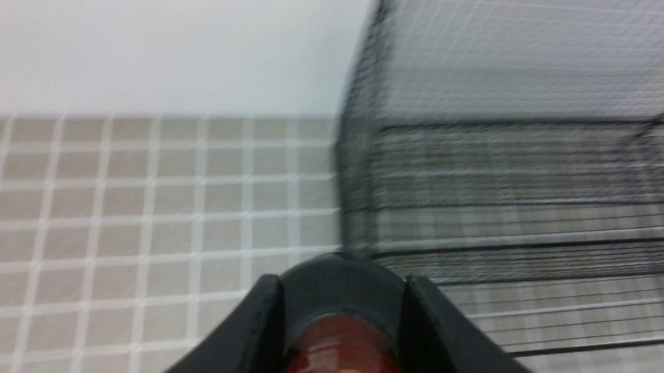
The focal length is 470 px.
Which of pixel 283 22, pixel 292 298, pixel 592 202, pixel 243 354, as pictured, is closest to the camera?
pixel 243 354

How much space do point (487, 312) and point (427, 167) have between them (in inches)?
6.72

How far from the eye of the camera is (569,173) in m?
0.562

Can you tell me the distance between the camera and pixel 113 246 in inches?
18.40

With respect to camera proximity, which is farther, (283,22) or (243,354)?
(283,22)

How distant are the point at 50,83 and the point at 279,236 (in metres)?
0.268

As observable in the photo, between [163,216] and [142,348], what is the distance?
0.425 ft

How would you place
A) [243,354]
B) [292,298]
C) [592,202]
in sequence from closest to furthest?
1. [243,354]
2. [292,298]
3. [592,202]

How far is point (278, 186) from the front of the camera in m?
0.513

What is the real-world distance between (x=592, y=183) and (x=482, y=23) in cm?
26.6

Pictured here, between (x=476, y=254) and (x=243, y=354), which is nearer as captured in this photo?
(x=243, y=354)

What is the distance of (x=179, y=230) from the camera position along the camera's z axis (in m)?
0.481

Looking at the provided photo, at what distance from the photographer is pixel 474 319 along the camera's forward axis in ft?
1.570

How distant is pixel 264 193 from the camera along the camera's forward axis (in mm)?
508

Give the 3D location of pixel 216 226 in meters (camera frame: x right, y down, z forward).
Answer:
(-0.123, 0.035, 0.488)

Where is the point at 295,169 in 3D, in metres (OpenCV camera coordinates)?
(-0.043, -0.026, 0.523)

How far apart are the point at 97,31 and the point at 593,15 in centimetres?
43.2

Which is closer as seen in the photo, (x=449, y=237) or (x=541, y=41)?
(x=541, y=41)

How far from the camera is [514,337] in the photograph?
1.564ft

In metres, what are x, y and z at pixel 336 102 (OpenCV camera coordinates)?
(0.003, -0.101, 0.525)

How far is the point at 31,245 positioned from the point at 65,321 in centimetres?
8.6

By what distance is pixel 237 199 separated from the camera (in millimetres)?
502

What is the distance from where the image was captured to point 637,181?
1.882 ft
